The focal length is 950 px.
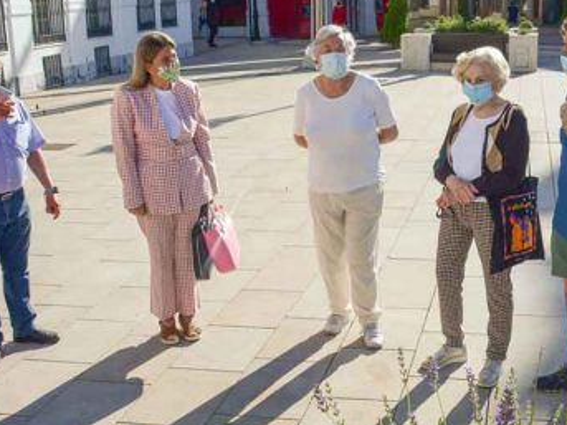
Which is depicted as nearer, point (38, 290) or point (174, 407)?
point (174, 407)

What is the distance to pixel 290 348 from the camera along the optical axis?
5765 mm

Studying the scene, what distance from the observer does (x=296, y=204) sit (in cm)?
936

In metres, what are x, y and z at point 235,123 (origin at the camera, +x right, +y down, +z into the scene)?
(-0.72, -1.35, 14.53)

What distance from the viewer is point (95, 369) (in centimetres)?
560

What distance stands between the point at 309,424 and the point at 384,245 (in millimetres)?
3255

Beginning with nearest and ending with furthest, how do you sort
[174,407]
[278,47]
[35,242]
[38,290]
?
[174,407], [38,290], [35,242], [278,47]

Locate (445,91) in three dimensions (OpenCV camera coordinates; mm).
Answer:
(2970, -2213, 17261)

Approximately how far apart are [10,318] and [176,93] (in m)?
1.81

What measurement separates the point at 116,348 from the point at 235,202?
374 cm

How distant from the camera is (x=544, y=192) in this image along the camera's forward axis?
362 inches

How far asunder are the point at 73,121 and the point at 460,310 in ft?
36.2

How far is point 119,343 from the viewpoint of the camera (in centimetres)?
599

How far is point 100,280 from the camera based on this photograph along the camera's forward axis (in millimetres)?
7277

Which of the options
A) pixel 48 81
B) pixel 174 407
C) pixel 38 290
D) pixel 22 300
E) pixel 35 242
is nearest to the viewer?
pixel 174 407

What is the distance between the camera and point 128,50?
23.0 m

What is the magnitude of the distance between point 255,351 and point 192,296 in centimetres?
51

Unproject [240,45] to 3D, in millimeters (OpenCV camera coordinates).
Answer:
(-1424, -5603, 32221)

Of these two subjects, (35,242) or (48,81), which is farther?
(48,81)

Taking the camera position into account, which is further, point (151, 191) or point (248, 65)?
point (248, 65)

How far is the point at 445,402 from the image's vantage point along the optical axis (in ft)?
15.8

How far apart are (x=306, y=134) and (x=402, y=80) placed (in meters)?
14.2

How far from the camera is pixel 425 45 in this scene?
69.2 ft
